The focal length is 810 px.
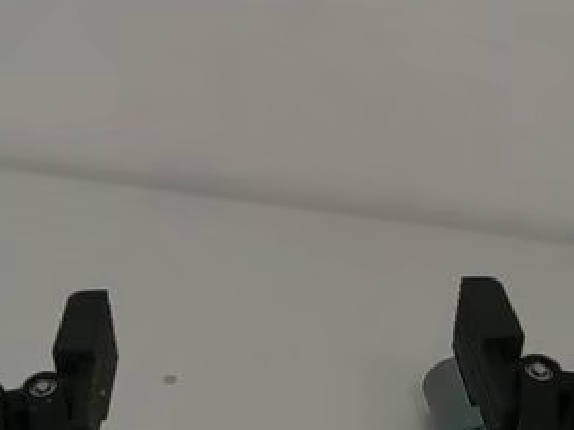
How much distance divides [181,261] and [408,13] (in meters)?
0.176

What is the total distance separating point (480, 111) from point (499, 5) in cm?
5.9

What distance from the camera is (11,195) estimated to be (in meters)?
0.475

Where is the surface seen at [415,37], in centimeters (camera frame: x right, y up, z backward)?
(6.7, 9.3, -42.5)

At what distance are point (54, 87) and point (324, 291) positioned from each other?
21.0 centimetres

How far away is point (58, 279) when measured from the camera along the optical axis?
409 millimetres

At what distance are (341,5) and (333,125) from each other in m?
0.071

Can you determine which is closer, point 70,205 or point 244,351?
point 244,351

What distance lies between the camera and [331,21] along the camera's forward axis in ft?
1.408

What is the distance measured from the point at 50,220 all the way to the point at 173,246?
0.077 metres

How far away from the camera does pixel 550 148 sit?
442 mm

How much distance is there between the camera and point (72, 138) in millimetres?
499

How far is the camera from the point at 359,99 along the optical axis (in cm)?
45.1

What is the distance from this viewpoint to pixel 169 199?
0.484 m

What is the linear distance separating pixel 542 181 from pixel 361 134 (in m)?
0.103

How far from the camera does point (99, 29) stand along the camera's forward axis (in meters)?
0.456

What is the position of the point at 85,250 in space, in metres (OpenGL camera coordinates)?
(-0.109, -0.019, -0.432)

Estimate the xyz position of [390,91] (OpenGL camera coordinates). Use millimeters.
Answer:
(56, 68, -444)

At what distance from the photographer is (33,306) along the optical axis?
389 mm
